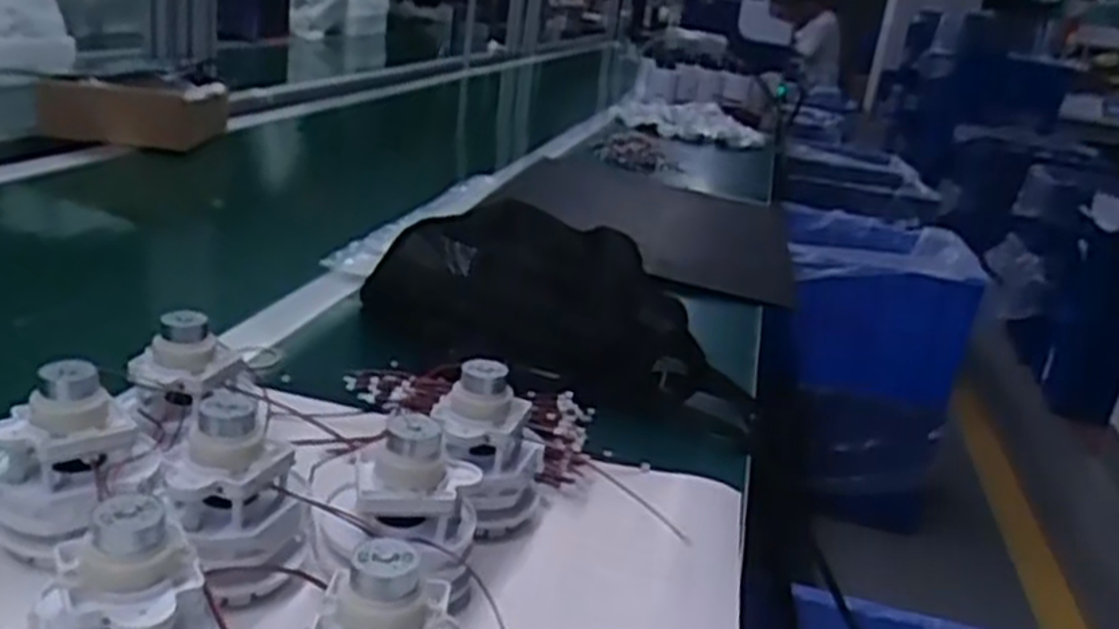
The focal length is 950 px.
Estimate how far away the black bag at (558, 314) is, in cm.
68.3
